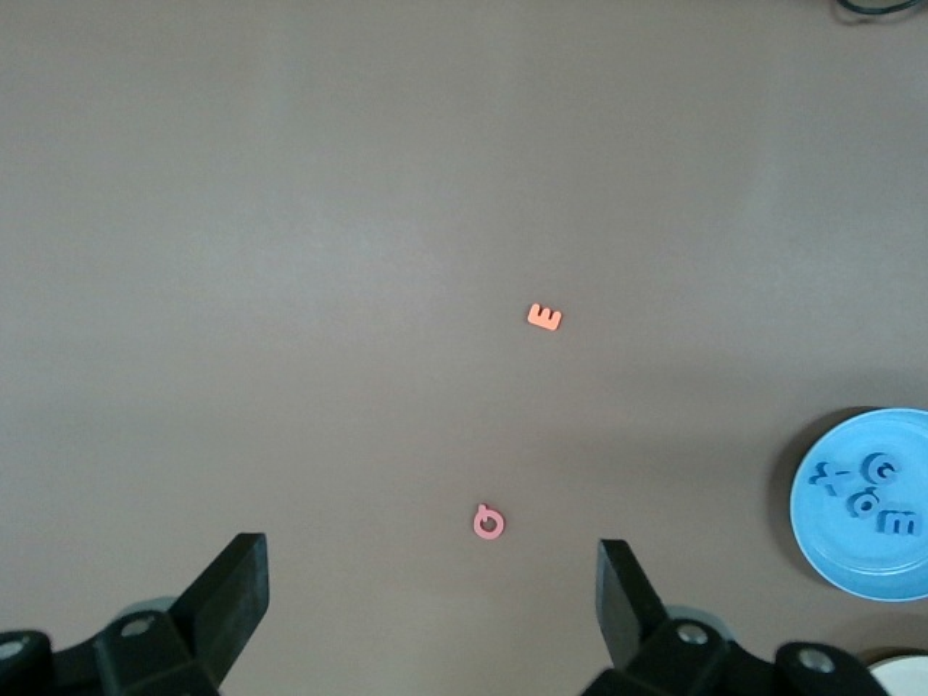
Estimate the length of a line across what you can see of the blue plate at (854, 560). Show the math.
Actual size ≈ 18.7 cm
Edges: (858, 413), (858, 596)
Apparent size = 596 − 413 = 183 px
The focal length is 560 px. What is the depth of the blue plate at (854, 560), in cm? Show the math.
Depth = focal length × actual size ÷ apparent size = 560 × 18.7 ÷ 183 = 57.2 cm
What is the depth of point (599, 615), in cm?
14.4
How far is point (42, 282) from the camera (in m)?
0.637
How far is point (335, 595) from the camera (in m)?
0.637
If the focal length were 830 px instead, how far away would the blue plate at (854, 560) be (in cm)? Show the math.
Depth = focal length × actual size ÷ apparent size = 830 × 18.7 ÷ 183 = 84.8 cm
